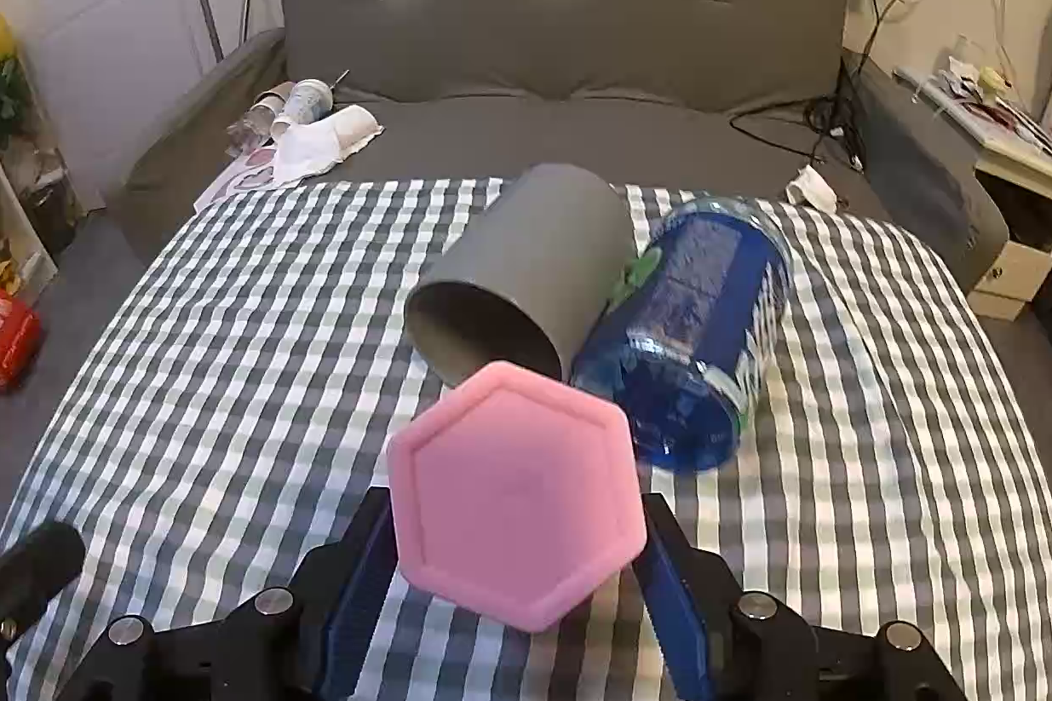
### Hey, how wide's the pink hexagonal cup @ 517,489?
2.1 in or so.

### Who's farther from the camera here, the grey cup @ 530,272 or the checked tablecloth @ 219,391?
It's the checked tablecloth.

### What's the length of the vector from the grey cup @ 530,272 to the checked tablecloth @ 219,391?
It comes to 6.7 in.

### How far from the camera would you say the blue bottle @ 696,331 is?
Roughly 6.5 in.

